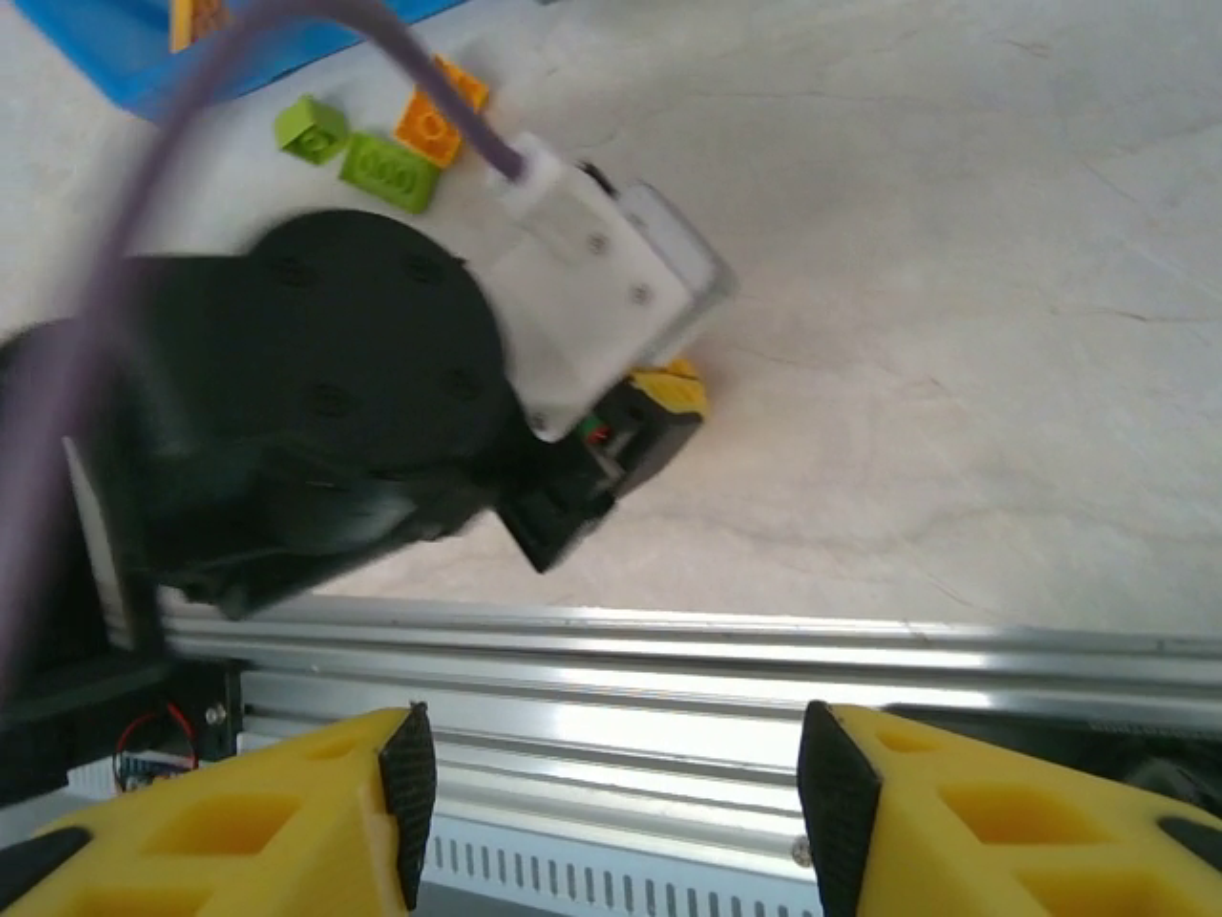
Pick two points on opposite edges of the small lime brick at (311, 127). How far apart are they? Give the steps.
Real size ≈ 3.4 cm
Edge pixels: (298, 155), (323, 105)
Size in the image = sqrt((323 - 298)^2 + (155 - 105)^2) = 56 px
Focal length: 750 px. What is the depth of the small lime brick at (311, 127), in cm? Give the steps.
Distance = focal length * real size / size in the image = 750 * 3.4 / 56 = 45.5 cm
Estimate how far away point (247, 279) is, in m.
0.133
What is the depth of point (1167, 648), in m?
0.269
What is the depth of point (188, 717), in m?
0.512
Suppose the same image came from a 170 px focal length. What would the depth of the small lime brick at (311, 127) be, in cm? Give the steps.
Distance = focal length * real size / size in the image = 170 * 3.4 / 56 = 10.3 cm
